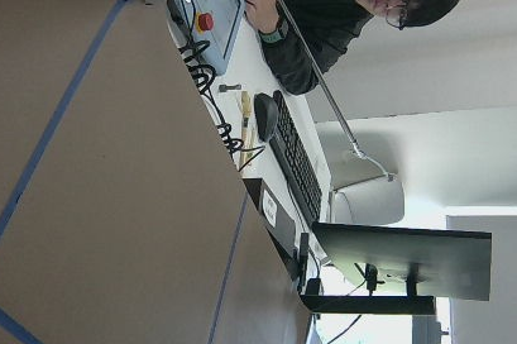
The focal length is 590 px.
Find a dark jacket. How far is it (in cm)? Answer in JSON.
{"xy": [325, 10], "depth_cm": 144.1}
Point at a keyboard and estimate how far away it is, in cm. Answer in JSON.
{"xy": [286, 142], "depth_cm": 141.9}
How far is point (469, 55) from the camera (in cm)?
241.8
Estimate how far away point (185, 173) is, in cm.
72.7
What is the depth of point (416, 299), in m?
1.248
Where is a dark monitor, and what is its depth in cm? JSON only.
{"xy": [446, 262], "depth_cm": 115.2}
